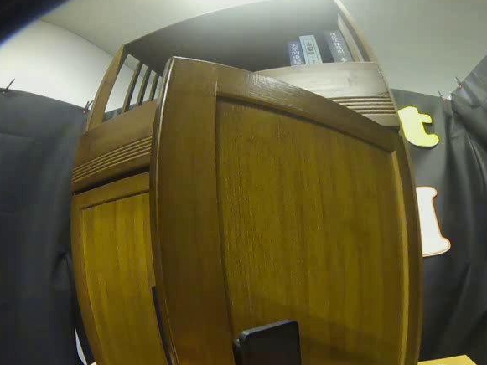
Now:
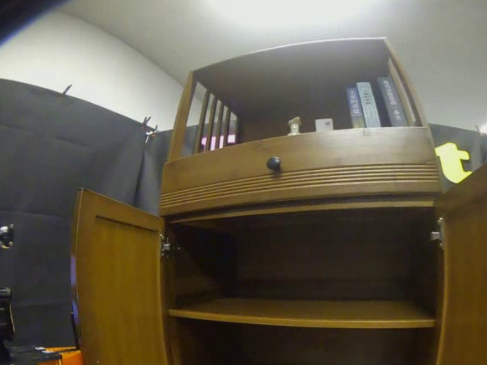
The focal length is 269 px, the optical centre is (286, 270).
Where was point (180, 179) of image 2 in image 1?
[92, 148]
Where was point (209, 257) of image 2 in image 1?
hidden
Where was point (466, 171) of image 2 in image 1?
[429, 134]
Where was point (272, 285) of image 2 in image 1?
hidden
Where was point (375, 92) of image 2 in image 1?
[320, 43]
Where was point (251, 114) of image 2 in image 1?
hidden
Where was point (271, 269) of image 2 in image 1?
hidden
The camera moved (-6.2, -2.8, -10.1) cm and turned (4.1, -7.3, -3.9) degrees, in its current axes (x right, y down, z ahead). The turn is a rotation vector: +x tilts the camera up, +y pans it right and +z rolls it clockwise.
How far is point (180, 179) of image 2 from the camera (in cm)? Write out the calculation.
Match in image 1: (92, 148)
Lens distortion: too large to triangulate
Depth by eye: about 49.8 cm
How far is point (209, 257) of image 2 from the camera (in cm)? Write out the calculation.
Match in image 1: hidden, so can't triangulate
Depth by eye: about 71.0 cm
